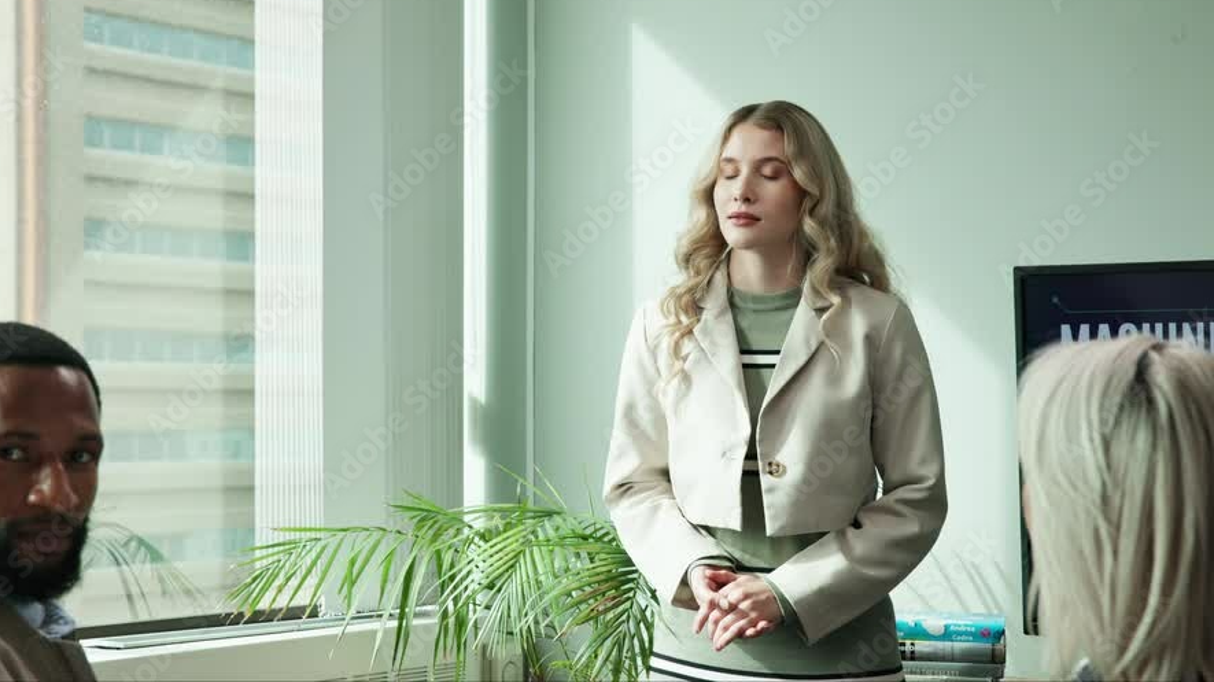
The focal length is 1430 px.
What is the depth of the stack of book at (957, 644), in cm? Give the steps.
Edges: (899, 648), (1006, 648)
Actual span: about 25.4 cm
Apparent span = 1006 - 899 = 107 px
Depth = focal length * actual span / apparent span = 1430 * 25.4 / 107 = 339.5 cm
